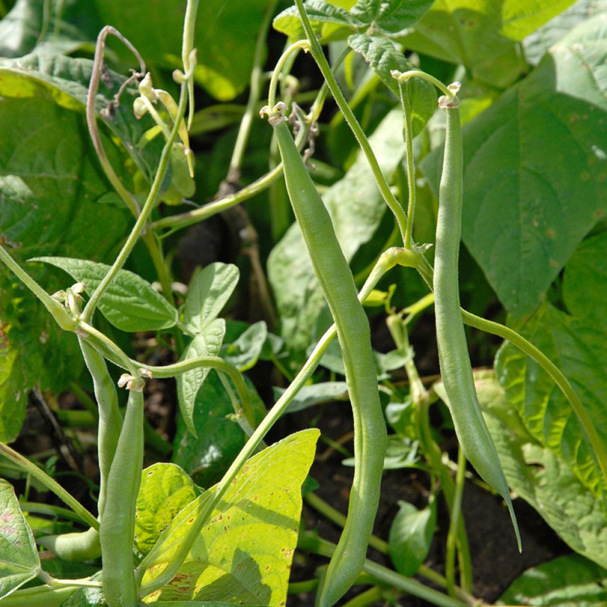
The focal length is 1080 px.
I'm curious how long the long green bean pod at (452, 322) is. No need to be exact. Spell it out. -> twelve centimetres
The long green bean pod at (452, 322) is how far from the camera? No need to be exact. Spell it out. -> twenty-nine centimetres
